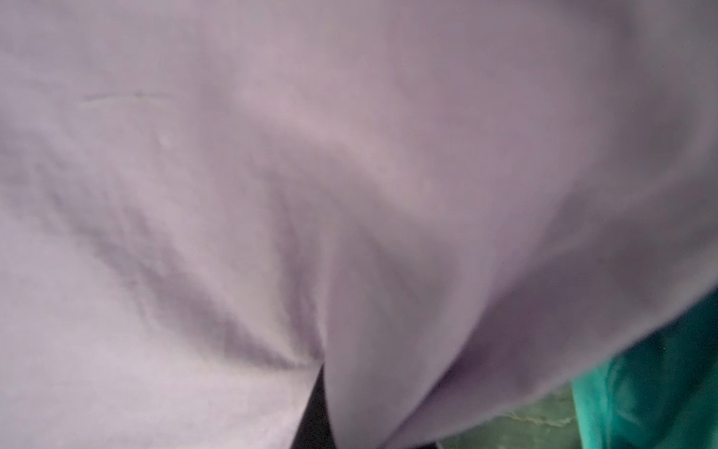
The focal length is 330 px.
[request] Out of the spot at pixel (113, 35) and the spot at pixel (36, 426), which is closer in?
[reply] the spot at pixel (113, 35)
[request] I want to know how far the spot at pixel (243, 41) is from the camera. Round it.
[reply] 6 centimeters
[request] The spot at pixel (275, 340) — depth? Round it.
[reply] 9 centimeters
[request] Compute the depth of the spot at pixel (198, 321) in camera coordinates. Round it.
[reply] 9 centimeters
[request] How far into the scene is the spot at pixel (172, 71), counting from the camera? Round it.
[reply] 6 centimeters
[request] How far do you reckon the spot at pixel (198, 321) is from the spot at pixel (36, 426)? Round it.
[reply] 6 centimeters
[request] If I drew a straight line from the spot at pixel (47, 299) to the spot at pixel (113, 35), how long would it be? Round it.
[reply] 6 centimeters
[request] i need the depth for the spot at pixel (47, 299)
Round it.
[reply] 8 centimeters
